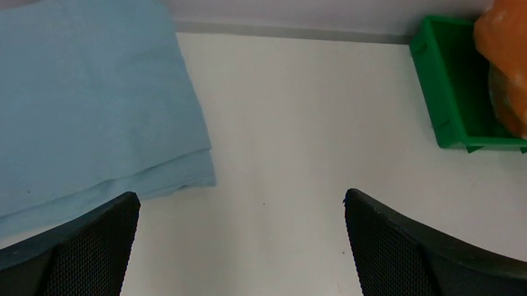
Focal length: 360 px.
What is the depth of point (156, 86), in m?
0.459
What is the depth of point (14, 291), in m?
0.069
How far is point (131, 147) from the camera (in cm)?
42.8
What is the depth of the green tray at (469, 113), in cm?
61.4
